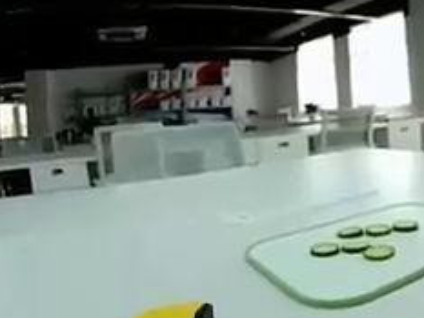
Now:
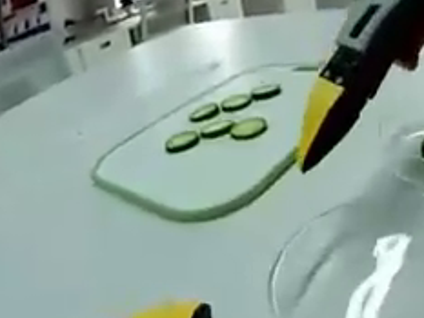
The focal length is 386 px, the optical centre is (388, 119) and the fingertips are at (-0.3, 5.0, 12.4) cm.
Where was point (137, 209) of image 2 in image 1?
[275, 289]
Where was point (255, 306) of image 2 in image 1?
out of view
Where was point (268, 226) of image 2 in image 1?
out of view
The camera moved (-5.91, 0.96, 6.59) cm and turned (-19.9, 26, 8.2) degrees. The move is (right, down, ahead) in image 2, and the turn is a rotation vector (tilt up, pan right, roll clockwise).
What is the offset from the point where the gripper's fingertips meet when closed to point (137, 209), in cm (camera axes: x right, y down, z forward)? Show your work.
Same point in image 1: (275, 289)
Lens distortion: too large to triangulate
Estimated depth ~ 22.4 cm
Right of the camera ~ -17.6 cm
Down from the camera ~ 6.4 cm
Offset = (right, down, depth) - fingertips = (-17.6, 6.4, 22.4) - (-0.3, 5.0, 12.4) = (-17.3, 1.4, 10.0) cm
If I closed now, would that point be between the fingertips? no
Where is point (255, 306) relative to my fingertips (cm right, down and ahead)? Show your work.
Same point in image 1: out of view, so can't triangulate
Estimated depth ~ 15.2 cm
Right of the camera ~ -6.0 cm
Down from the camera ~ 8.4 cm
Offset = (right, down, depth) - fingertips = (-6.0, 8.4, 15.2) - (-0.3, 5.0, 12.4) = (-5.7, 3.4, 2.8) cm
If I closed now, would that point be between the fingertips? no
